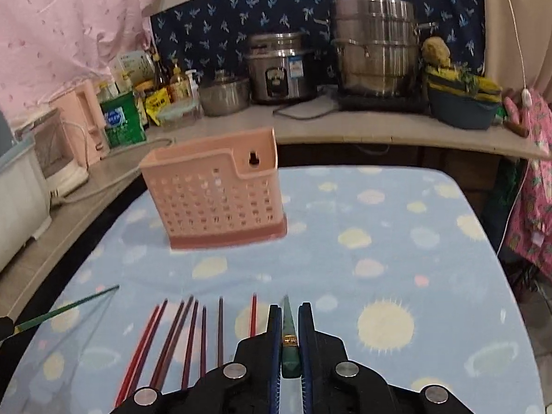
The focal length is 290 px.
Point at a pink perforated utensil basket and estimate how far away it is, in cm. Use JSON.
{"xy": [215, 191], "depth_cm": 36.4}
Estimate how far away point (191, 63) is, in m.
1.096
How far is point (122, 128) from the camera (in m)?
0.721
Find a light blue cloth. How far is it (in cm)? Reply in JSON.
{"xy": [390, 257], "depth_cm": 35.9}
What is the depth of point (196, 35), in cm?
98.4
